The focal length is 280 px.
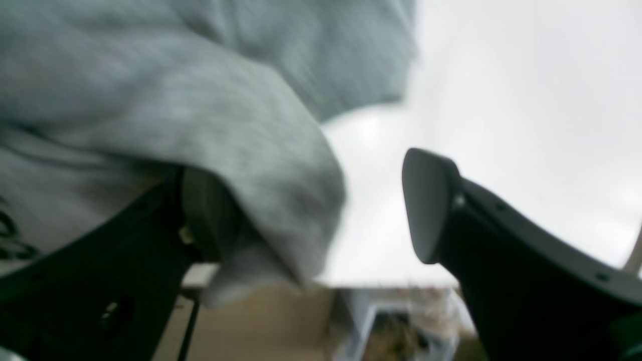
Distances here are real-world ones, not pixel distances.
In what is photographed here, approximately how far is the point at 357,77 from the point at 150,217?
12.9 cm

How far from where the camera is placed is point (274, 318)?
3.488ft

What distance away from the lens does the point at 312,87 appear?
15.2 cm

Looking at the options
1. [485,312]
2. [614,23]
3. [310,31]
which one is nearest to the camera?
[485,312]

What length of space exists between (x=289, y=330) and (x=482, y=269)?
1.192m

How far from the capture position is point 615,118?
0.230 m

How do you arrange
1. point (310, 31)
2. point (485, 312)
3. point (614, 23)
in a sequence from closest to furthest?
point (485, 312), point (310, 31), point (614, 23)

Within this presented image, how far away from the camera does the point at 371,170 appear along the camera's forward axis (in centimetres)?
17.8

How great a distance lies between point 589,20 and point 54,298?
315mm

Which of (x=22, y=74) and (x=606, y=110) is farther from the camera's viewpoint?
(x=606, y=110)

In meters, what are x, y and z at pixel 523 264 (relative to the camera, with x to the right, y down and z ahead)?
(0.042, 0.018, 0.058)

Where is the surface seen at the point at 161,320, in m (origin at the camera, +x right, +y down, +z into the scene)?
(-0.043, 0.038, 0.074)

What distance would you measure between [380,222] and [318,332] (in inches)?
44.05

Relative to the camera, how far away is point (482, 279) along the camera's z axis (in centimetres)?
6.8

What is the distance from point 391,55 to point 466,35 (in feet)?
0.180

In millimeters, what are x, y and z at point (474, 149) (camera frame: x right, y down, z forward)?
(110, -22, 197)

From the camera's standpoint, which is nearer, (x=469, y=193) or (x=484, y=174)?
(x=469, y=193)

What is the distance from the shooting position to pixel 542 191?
22.8cm

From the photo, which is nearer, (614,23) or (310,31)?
(310,31)

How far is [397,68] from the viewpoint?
16.3 cm

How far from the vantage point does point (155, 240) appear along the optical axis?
0.070 m

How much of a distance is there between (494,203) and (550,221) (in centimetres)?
23.5

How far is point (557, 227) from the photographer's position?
0.245 metres
